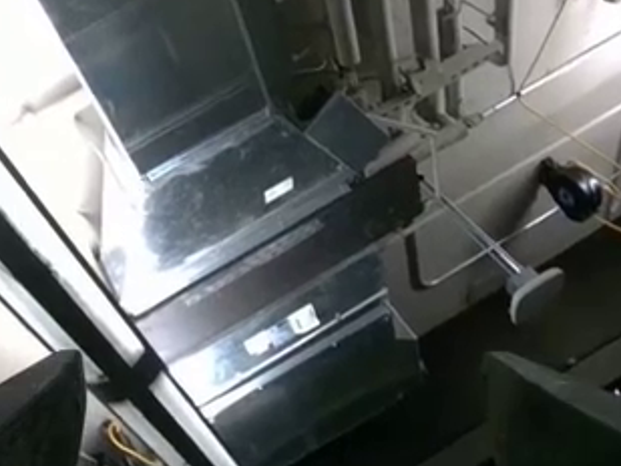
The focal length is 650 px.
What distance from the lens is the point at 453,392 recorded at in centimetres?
378.1

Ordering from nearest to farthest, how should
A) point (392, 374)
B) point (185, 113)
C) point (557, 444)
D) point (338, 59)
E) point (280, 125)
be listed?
point (557, 444), point (185, 113), point (280, 125), point (338, 59), point (392, 374)

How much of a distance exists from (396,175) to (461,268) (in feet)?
4.518

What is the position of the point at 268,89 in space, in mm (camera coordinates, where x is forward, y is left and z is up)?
(1891, 127, 409)

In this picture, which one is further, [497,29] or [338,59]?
[497,29]

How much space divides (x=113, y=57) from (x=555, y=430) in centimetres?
162.8

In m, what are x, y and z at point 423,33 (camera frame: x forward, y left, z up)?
(2.569, -0.412, 0.751)

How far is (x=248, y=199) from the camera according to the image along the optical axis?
230.2 cm

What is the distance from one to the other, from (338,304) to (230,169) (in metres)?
1.094

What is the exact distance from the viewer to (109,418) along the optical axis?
3351 mm

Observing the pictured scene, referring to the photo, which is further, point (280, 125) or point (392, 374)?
point (392, 374)

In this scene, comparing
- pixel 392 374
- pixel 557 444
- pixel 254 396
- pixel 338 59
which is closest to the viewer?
pixel 557 444

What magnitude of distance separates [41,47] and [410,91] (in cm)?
139.2

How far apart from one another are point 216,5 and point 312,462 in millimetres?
2763

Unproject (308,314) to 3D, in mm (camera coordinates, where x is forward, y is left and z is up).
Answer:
(2961, 18, -368)

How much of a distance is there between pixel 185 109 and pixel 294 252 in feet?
3.262

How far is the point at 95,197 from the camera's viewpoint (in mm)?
2507

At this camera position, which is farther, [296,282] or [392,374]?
[392,374]

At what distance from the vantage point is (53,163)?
2334mm

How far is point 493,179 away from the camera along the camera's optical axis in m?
3.635

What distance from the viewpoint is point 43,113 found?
7.214 ft

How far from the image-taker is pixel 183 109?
5.826 ft

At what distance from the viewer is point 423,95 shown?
2662 millimetres
